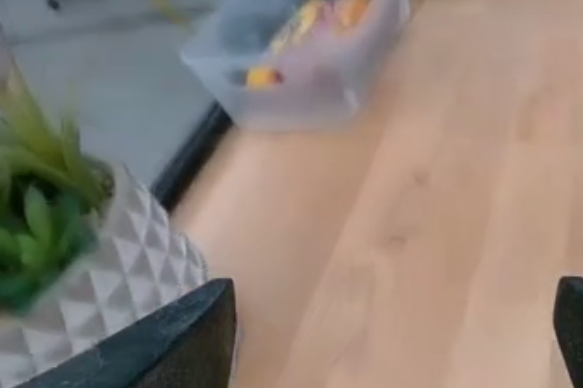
Counting only the direction the gripper points, the white patterned pot at 141,268 is ahead of the jaw tips by 135mm.
For alignment with the white patterned pot at 141,268, the direction of travel is left.
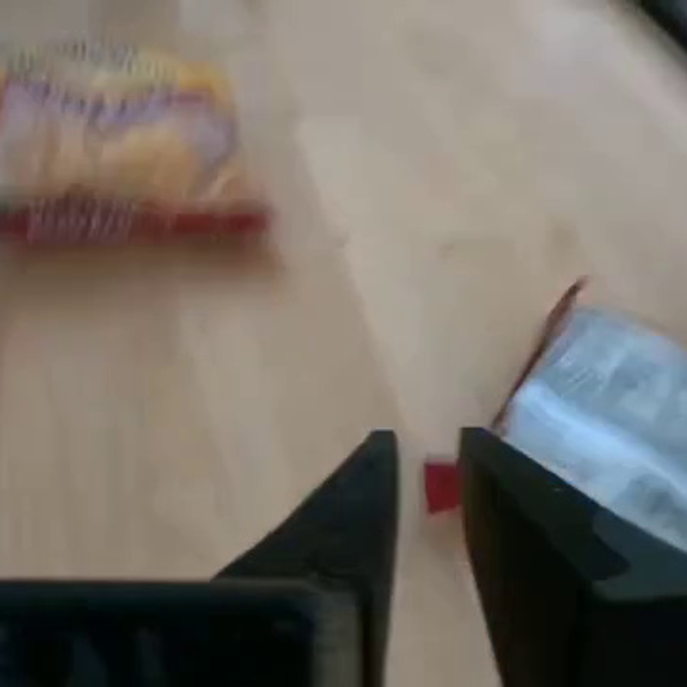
Counting only the direction the gripper points, the red Maruchan ramen packet at 77,142 is ahead of the jaw tips by 151mm.
For alignment with the red Maruchan ramen packet at 77,142, the direction of travel is left.
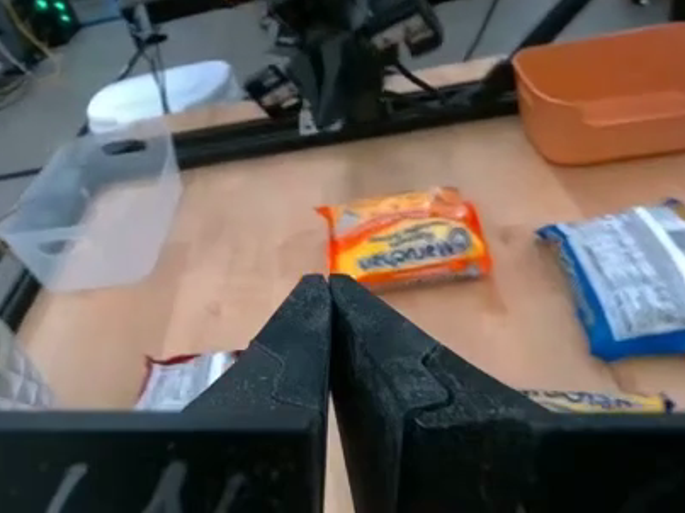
Counting only the direction the gripper points, the packet at 405,238 is ahead of the jaw tips by 331mm.
For alignment with the packet at 405,238, the direction of travel is right.
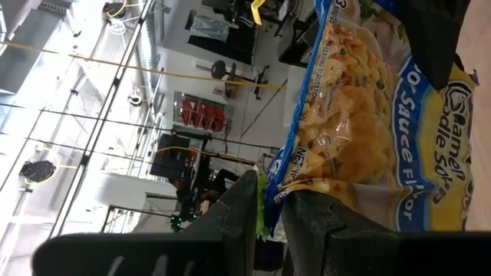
For alignment with the packet at 376,150, the direction of travel is right.
